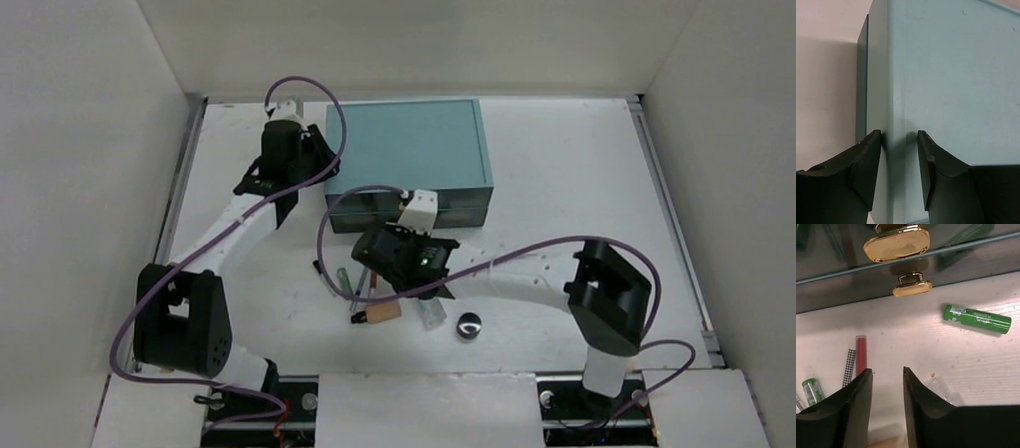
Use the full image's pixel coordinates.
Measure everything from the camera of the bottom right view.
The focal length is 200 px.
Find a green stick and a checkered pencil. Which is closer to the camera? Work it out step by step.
Green stick: pixel (976, 319), depth ≈ 20.9 cm
Checkered pencil: pixel (849, 367), depth ≈ 24.7 cm
Compare the depths: 20.9 < 24.7
Closer: green stick
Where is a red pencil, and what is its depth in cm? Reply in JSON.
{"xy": [861, 352], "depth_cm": 23.9}
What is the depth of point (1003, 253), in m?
0.166
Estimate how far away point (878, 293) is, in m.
0.226
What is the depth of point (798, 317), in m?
0.266
